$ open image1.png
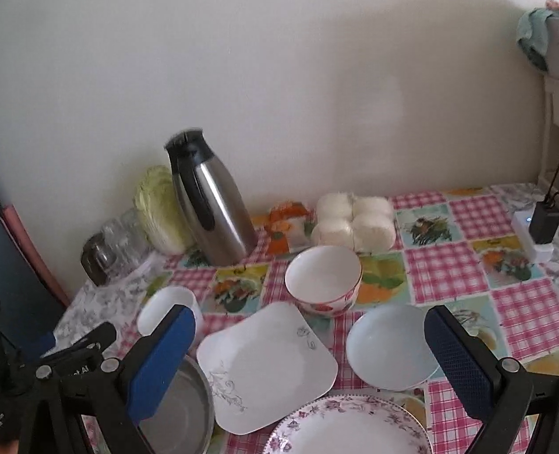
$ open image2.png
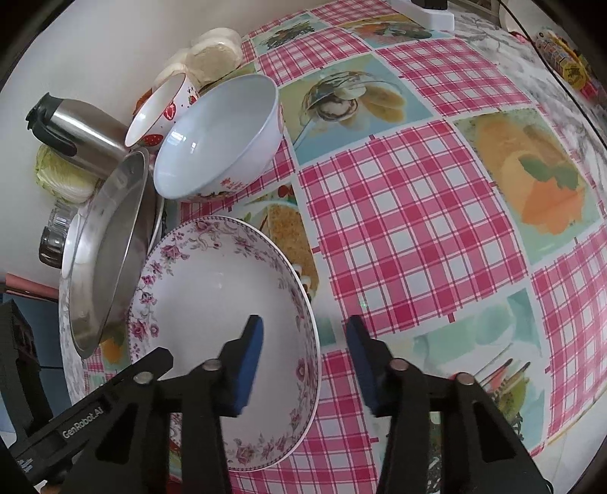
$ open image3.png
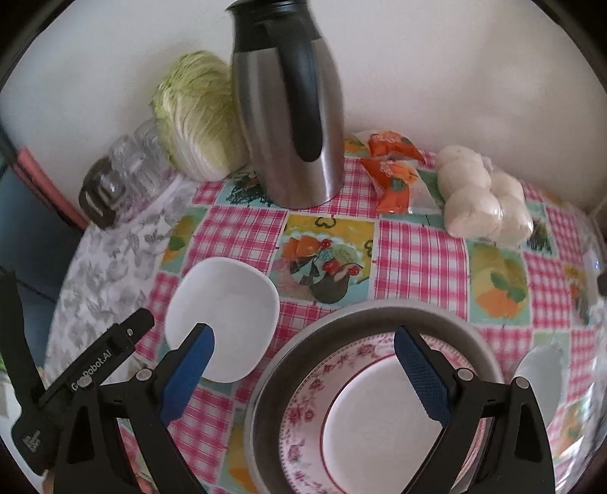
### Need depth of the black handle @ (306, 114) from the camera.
~14.6 cm

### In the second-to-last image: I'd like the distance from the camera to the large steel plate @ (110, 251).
~20.8 cm

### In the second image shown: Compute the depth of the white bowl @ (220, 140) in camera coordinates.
~16.4 cm

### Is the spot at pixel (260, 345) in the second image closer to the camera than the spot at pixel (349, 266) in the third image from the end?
yes

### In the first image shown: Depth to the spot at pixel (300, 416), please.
~25.0 cm

